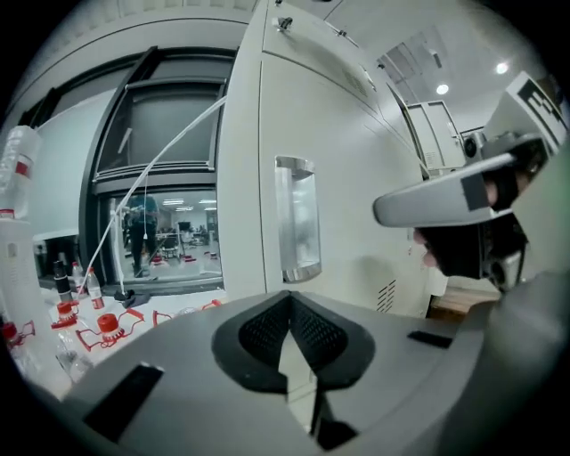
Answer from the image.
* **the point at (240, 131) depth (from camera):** 11cm
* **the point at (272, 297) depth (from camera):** 10cm
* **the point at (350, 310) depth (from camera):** 7cm
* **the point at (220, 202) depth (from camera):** 10cm
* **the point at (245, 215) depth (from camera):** 11cm
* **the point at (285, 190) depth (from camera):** 12cm
